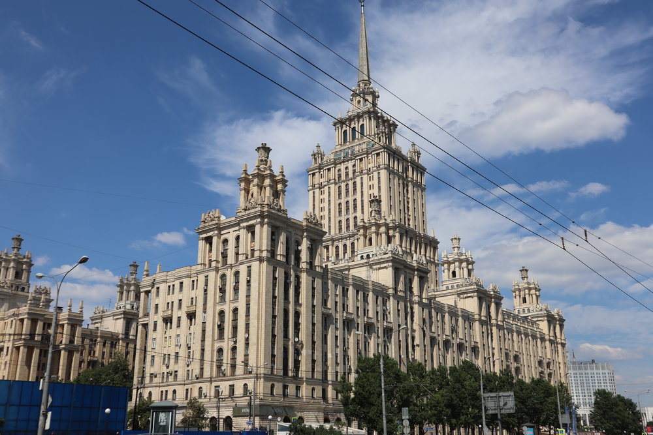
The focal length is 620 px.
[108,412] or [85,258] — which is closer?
[85,258]

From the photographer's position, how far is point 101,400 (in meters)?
56.8

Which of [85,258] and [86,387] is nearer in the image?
[85,258]

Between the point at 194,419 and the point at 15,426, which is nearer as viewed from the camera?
the point at 15,426

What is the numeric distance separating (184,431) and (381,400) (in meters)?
21.5

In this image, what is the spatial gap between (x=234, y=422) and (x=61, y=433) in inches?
1105

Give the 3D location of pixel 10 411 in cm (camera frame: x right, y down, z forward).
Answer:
(-2585, 1585, 5047)

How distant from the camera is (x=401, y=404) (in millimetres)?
69938

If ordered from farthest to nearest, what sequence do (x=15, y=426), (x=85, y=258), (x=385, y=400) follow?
1. (x=385, y=400)
2. (x=15, y=426)
3. (x=85, y=258)

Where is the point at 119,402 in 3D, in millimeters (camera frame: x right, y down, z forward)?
(-19513, 17510, 58312)

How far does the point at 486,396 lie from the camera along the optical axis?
72.9m

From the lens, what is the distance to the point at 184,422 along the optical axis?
260ft

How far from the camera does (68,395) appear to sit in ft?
179

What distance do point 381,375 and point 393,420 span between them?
8.41m

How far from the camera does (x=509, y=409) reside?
70.7m

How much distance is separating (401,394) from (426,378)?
786cm

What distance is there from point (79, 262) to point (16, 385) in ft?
65.3

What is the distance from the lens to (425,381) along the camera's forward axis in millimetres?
74188

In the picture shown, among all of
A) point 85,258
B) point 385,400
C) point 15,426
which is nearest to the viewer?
point 85,258

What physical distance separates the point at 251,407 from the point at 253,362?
18.4ft

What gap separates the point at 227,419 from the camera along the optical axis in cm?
7912

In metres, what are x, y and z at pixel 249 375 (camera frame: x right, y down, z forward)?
(-9.89, 20.20, 78.94)

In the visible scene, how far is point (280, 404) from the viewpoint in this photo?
78.6 m
